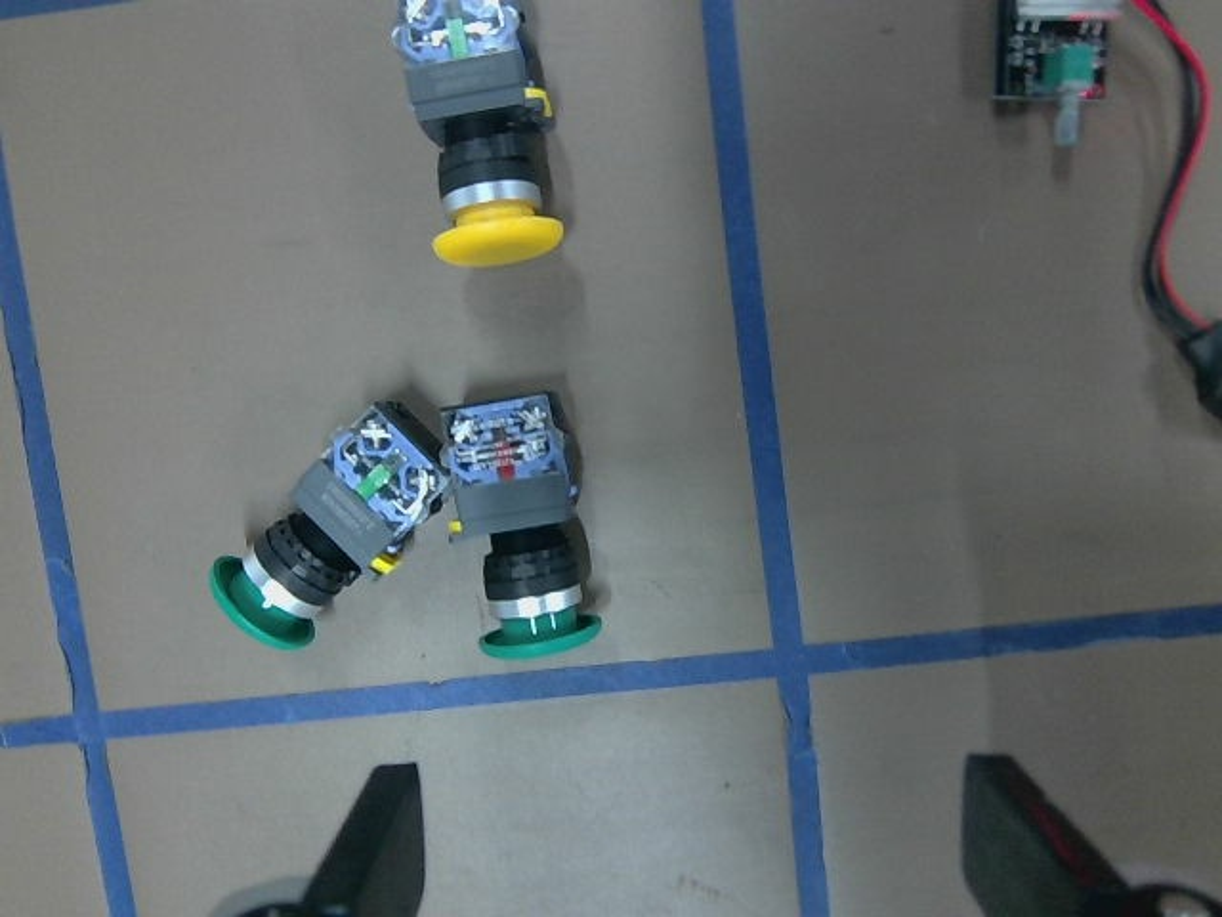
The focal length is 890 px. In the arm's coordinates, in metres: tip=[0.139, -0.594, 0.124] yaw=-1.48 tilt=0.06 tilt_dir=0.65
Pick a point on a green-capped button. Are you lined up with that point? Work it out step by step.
Green-capped button: pixel (323, 528)
Spot straight below the gripper: (670, 609)
Error right in the image ≈ -0.103 m
Error up in the image ≈ 0.034 m
Image right, in the arm's axes = (cos(yaw), sin(yaw)) = (cos(-1.48), sin(-1.48)) = (0.091, -0.996)
Image up, in the arm's axes = (-sin(yaw), cos(yaw)) = (0.996, 0.091)
Move = error right × image right + error up × image up = -0.103 × (0.091, -0.996) + 0.034 × (0.996, 0.091) = (0.024, 0.106) m
Target = tip + move = (0.139, -0.594) + (0.024, 0.106) = (0.163, -0.488) m
Distance to move = √(0.024² + 0.106²) = 0.109 m
Lined up (within 0.02 m)? 0.109 ≥ 0.02, so no
